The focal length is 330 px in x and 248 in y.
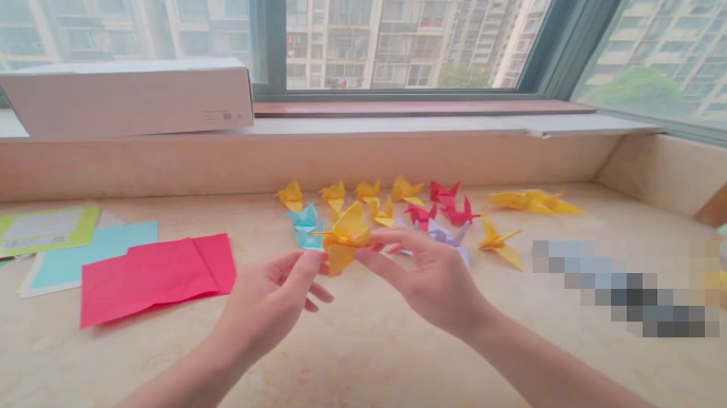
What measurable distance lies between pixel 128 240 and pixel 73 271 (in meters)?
0.086

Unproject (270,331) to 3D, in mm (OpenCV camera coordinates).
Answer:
(-69, 125, 247)

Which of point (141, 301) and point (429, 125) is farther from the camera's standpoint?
point (429, 125)

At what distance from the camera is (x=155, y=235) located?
0.475 metres

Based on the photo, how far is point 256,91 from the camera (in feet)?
2.542

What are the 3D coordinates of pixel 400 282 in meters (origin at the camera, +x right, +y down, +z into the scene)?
(0.028, 0.086, 0.296)

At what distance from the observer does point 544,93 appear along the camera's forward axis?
3.223ft

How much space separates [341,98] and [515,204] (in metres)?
0.504

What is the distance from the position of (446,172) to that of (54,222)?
737 millimetres

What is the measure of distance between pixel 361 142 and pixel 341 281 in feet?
1.207

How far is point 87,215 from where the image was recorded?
49.8cm

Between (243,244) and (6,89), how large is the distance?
0.436m

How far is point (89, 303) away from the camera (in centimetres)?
33.9

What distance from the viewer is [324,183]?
0.677m

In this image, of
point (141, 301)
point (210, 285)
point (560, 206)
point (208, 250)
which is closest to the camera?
point (141, 301)

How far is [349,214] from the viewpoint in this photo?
13.21 inches

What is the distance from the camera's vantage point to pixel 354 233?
1.060 ft

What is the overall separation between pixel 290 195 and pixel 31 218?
442 millimetres

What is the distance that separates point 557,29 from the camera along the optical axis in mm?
904

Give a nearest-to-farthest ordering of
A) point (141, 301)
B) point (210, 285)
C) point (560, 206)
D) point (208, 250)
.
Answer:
point (141, 301) → point (210, 285) → point (208, 250) → point (560, 206)

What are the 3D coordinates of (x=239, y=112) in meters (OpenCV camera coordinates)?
(-0.206, -0.202, 0.517)

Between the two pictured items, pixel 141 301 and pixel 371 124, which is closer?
pixel 141 301
